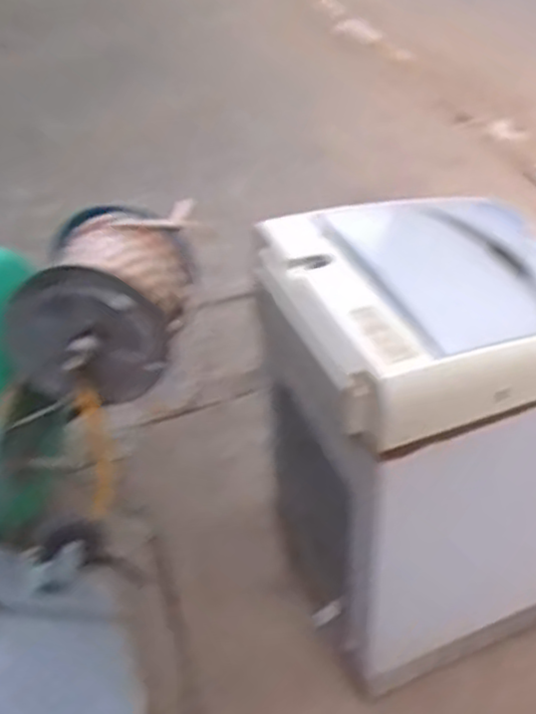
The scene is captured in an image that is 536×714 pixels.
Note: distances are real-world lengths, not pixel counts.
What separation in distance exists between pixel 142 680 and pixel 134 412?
106.4 cm

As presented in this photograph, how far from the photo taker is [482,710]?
5.134 ft

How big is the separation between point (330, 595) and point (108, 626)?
1.402 feet

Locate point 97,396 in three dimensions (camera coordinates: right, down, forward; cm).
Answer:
(-30.2, 7.4, 146.3)

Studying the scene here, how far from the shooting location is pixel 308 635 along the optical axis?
1.709 metres

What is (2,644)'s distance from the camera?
1.394 m

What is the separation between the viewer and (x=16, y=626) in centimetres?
143.6

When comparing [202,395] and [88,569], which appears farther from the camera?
[202,395]

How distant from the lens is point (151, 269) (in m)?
1.558

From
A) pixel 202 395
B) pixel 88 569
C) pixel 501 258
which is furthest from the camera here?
pixel 202 395

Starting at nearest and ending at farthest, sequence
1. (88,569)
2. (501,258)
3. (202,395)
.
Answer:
1. (501,258)
2. (88,569)
3. (202,395)

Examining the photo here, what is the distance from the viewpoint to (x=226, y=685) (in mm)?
1683

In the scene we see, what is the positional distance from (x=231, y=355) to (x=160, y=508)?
1.868 feet

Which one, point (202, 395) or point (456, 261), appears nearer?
point (456, 261)

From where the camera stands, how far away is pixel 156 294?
5.038ft

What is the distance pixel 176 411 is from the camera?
2465 mm

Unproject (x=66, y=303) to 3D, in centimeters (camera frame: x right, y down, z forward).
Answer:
(-35.1, -9.3, 144.9)

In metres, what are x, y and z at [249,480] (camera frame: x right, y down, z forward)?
(-0.046, 0.352, 2.230)

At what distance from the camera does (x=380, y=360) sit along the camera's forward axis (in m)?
1.154

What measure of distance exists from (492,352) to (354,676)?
0.821 m

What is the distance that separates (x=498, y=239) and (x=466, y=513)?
51.1 cm

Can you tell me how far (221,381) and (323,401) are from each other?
1.129m
